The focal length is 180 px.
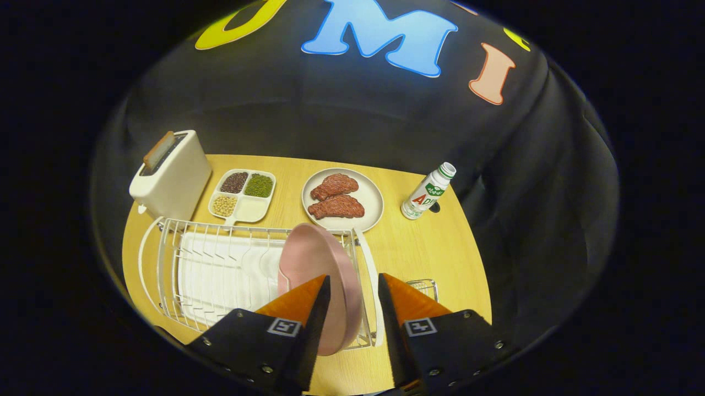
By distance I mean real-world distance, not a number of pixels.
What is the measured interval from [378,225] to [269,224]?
264 mm

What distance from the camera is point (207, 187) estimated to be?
1.269 ft

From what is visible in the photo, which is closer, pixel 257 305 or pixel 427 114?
pixel 257 305

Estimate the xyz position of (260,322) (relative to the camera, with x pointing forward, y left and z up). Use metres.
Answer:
(0.061, 0.048, -0.066)

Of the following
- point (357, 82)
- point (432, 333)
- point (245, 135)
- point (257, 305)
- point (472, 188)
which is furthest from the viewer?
point (472, 188)

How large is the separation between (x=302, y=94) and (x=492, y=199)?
88.7cm

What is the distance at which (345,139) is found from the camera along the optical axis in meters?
0.516

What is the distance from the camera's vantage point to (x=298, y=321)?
0.239 feet

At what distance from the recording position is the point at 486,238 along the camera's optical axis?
2.299 feet

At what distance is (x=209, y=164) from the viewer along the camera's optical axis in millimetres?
366

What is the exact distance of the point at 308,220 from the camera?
412mm

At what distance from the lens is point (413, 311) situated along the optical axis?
0.270ft

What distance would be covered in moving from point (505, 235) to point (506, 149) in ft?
1.450

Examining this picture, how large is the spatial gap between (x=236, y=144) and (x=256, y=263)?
43.7 centimetres

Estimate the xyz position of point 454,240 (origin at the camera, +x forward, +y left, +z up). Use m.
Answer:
(0.476, -0.290, -0.121)

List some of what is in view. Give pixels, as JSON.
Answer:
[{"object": "pink plate", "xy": [316, 264]}, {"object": "dish rack", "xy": [165, 258]}]

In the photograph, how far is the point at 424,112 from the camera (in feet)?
1.436

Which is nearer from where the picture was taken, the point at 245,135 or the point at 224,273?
the point at 224,273
